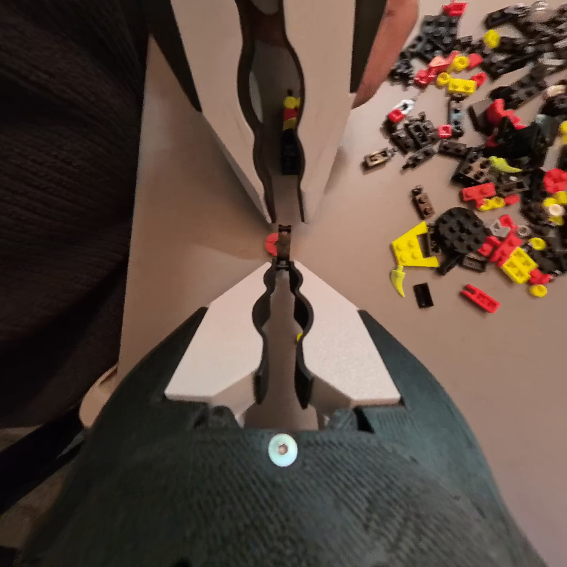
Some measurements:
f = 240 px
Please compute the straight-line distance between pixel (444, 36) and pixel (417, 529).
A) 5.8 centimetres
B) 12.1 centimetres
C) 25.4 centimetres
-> C) 25.4 centimetres
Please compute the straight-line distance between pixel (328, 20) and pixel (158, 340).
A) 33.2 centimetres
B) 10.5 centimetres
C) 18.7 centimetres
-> C) 18.7 centimetres
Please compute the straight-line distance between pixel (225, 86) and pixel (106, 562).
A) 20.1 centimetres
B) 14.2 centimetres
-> B) 14.2 centimetres
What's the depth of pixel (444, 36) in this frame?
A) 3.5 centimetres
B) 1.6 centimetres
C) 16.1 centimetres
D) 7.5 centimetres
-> C) 16.1 centimetres
